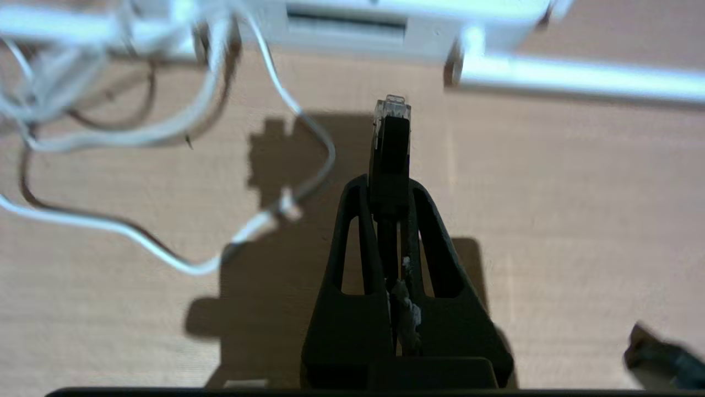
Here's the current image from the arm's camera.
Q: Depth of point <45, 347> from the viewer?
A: Around 14 centimeters.
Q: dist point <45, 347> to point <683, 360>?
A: Around 25 centimeters.
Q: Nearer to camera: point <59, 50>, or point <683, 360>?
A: Point <683, 360>.
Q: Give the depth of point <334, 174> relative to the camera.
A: Around 17 centimeters.
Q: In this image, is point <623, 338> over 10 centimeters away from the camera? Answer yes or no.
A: Yes.
